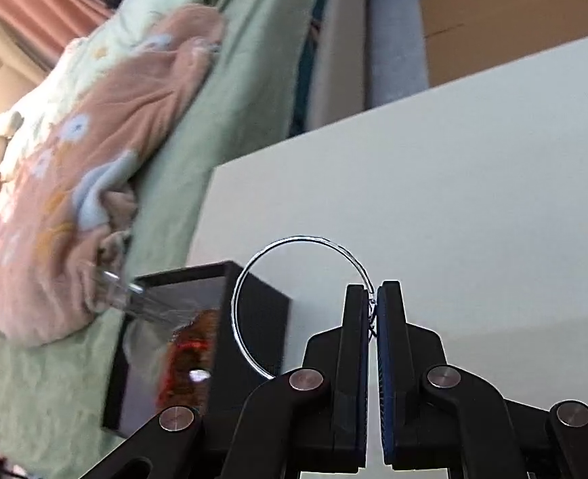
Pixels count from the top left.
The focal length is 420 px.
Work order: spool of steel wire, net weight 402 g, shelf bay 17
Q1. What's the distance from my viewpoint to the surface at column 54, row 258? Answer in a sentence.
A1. The z-distance from the camera to the surface at column 54, row 258 is 433 millimetres.

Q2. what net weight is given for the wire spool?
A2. 402 g

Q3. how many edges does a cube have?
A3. 12

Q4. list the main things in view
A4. gripper, metal ring, black box with items inside, white tabletop, green fabric, pink patterned blanket

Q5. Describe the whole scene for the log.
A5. A black two-jaw gripper holds a thin metal ring over a white surface. To the left is an open black box with a clear item and something reddish-brown inside. Behind it are a green cloth and a soft pink blanket with a floral pattern.

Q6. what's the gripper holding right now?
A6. a thin silver metal ring

